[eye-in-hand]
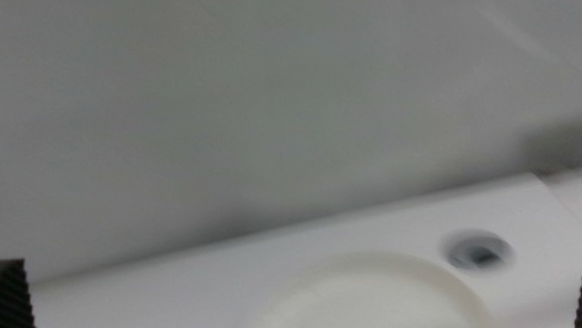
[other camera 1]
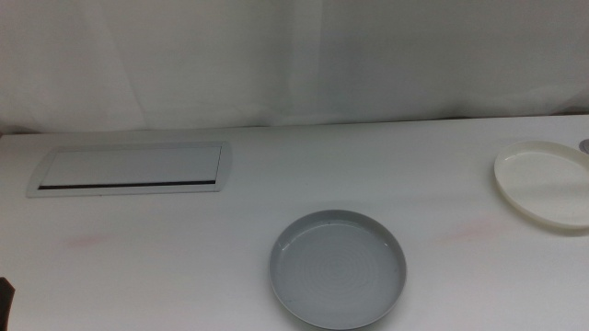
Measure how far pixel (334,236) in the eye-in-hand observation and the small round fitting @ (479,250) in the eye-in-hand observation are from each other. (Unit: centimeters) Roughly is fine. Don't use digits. fourteen centimetres
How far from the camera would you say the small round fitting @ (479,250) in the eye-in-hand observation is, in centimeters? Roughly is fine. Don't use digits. sixty centimetres
